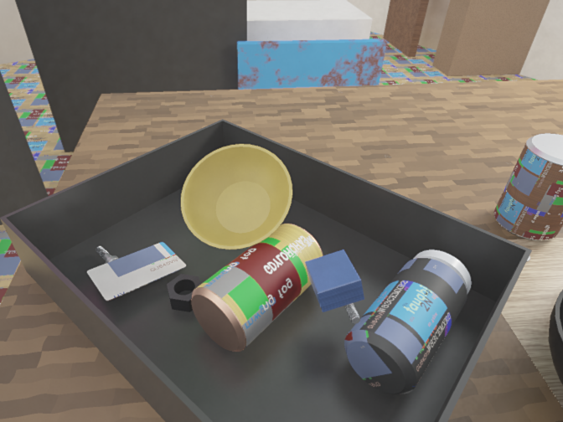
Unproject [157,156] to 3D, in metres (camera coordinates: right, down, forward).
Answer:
(-0.154, -0.068, 0.495)

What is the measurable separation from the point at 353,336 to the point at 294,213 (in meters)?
0.223

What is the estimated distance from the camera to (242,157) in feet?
1.393

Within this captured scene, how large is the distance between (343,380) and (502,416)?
12.6 cm

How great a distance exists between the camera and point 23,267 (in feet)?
1.402

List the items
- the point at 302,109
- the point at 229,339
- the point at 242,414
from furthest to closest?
the point at 302,109 → the point at 229,339 → the point at 242,414

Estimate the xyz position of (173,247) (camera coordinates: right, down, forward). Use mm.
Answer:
(-125, 42, 459)

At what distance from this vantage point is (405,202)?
17.04 inches

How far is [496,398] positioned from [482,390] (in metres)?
0.011

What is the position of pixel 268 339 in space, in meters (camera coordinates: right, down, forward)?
(-0.012, 0.118, 0.370)

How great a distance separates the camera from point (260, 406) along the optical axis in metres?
0.321

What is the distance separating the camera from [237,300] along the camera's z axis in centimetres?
32.5

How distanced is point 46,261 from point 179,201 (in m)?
0.212

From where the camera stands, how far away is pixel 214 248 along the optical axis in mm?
461

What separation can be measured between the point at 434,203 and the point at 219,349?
0.354m

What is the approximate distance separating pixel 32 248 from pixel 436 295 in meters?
0.352

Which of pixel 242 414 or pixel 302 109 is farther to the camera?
pixel 302 109

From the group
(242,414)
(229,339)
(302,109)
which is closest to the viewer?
(242,414)

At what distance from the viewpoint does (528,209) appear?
1.579ft

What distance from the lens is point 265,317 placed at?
0.340 meters

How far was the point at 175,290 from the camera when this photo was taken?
397mm

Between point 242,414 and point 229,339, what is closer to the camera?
point 242,414
